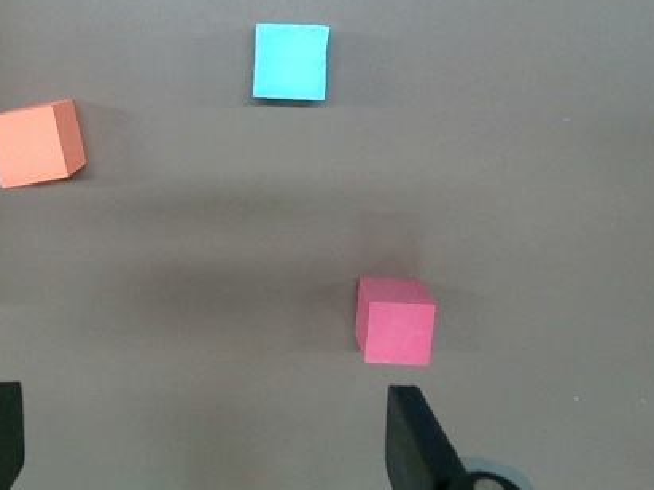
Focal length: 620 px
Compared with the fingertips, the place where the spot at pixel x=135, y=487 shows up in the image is lower.
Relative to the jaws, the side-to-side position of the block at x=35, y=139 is 165 millimeters to the left.
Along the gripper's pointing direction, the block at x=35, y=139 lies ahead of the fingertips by 351 millimeters.
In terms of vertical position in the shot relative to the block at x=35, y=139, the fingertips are further down.
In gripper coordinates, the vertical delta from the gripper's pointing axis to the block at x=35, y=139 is 54 millimeters up.
